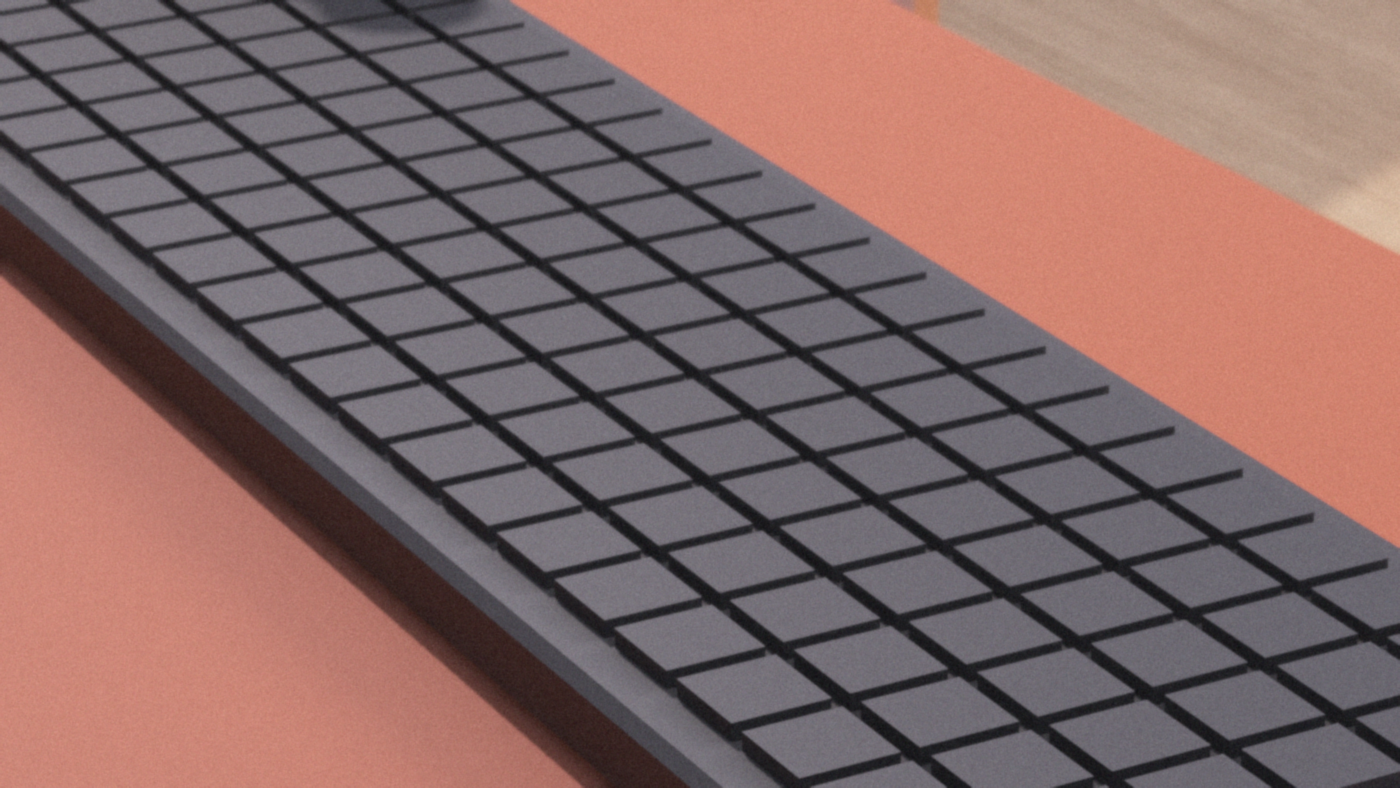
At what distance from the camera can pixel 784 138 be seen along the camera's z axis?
960 mm

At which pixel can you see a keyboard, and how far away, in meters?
(675,417), 0.792 meters

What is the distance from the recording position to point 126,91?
3.074ft

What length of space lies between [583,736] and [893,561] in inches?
2.28

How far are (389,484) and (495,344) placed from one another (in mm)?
52

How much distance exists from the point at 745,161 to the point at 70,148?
0.403 ft

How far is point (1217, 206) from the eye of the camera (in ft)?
3.033

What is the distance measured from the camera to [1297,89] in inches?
138.67

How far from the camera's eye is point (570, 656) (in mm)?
719

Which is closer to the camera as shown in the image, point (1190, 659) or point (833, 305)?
point (1190, 659)

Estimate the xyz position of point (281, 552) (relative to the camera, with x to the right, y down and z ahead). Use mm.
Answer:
(-66, 25, 787)

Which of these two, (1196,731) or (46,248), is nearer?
(1196,731)

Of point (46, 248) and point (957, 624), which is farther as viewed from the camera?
point (46, 248)

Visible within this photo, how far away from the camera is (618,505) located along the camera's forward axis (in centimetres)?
76.1

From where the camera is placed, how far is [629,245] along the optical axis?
869mm

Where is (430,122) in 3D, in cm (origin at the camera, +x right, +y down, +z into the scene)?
(-4.9, -5.0, 92.0)

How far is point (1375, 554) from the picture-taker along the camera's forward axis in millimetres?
742

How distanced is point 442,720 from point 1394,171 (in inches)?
105.97
